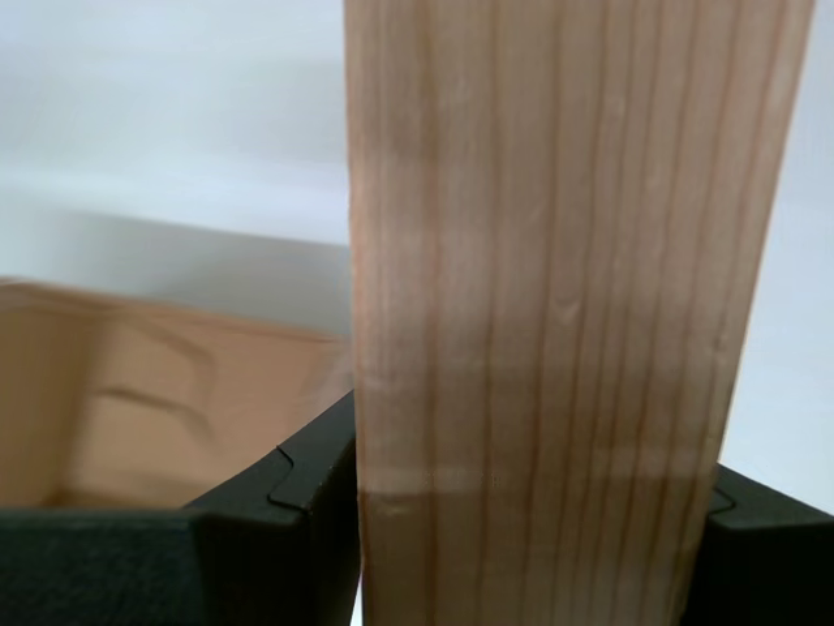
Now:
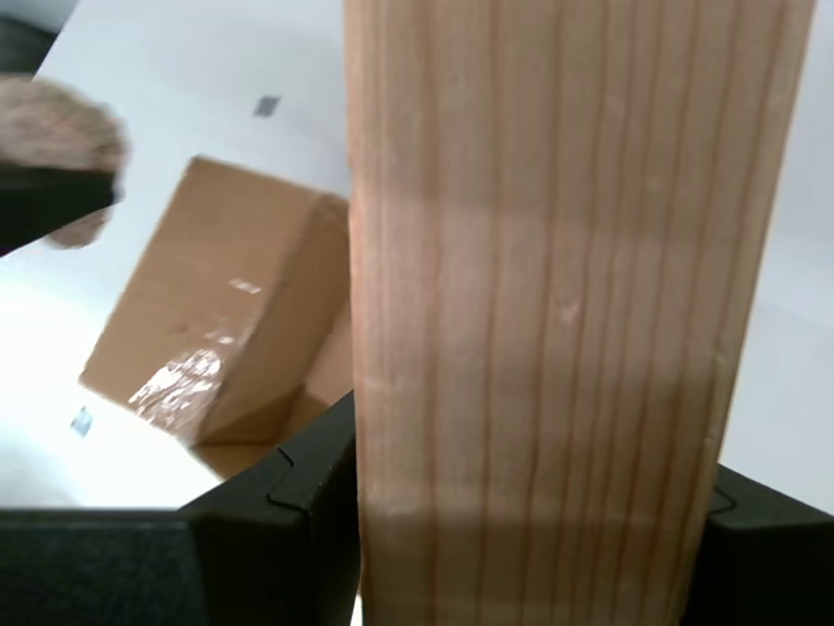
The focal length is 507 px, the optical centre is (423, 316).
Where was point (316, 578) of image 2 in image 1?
on the gripper
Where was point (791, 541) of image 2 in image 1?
on the gripper
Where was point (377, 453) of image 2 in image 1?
moved
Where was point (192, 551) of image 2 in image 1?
on the gripper
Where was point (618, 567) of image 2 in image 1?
on the gripper
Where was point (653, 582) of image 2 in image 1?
on the gripper
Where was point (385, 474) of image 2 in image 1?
moved
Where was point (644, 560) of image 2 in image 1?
on the gripper
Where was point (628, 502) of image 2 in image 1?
on the gripper
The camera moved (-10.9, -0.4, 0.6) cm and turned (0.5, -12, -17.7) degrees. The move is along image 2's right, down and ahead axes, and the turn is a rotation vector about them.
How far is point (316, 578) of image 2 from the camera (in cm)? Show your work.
Same point in image 1: it moves with the camera, so can't triangulate
Depth by eye ~ 6.2 cm
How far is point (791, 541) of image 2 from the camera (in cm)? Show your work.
Same point in image 1: it moves with the camera, so can't triangulate
Depth by eye ~ 4.5 cm
